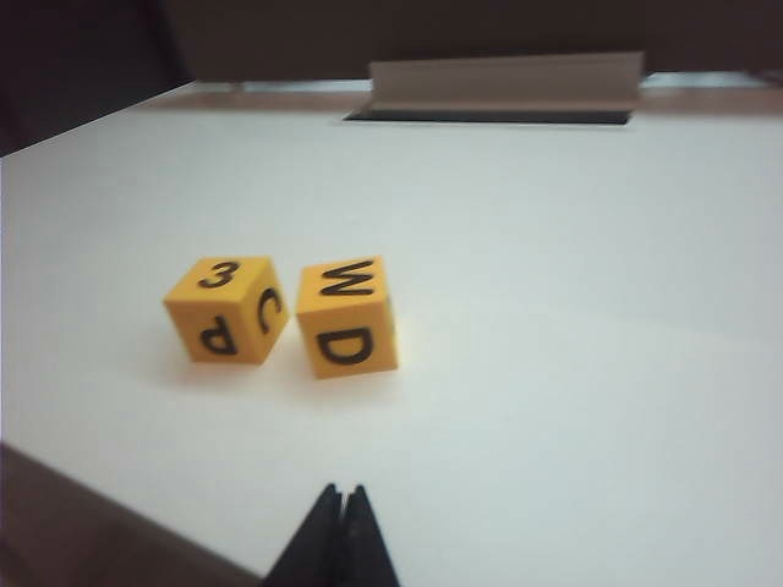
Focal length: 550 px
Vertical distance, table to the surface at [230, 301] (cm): 5.4
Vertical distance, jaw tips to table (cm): 13.0
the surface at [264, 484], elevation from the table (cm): 0.0
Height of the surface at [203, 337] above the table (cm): 2.4
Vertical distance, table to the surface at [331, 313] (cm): 4.7
